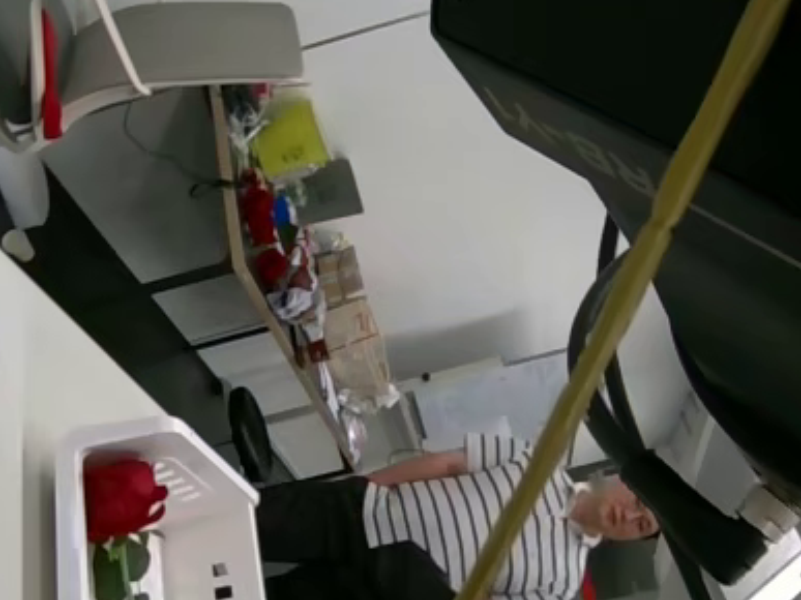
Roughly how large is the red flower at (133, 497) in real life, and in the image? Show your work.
True size ≈ 7.1 cm
Endpoints: (85, 505), (167, 493)
Size in the image = sqrt((167 - 85)^2 + (505 - 493)^2) = 83 px
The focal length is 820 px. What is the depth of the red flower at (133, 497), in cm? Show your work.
Depth = focal length * true size / size in the image = 820 * 7.1 / 83 = 70.1 cm
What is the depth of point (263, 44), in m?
1.708
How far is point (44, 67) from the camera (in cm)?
147.5
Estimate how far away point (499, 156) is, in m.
2.992
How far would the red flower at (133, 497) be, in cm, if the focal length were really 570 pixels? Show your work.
Depth = focal length * true size / size in the image = 570 * 7.1 / 83 = 48.8 cm
